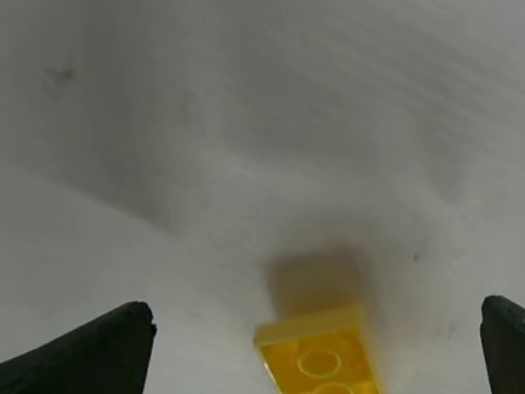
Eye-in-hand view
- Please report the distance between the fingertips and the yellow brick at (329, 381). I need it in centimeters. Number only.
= 4.5
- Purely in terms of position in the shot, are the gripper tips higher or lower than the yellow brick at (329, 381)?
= higher
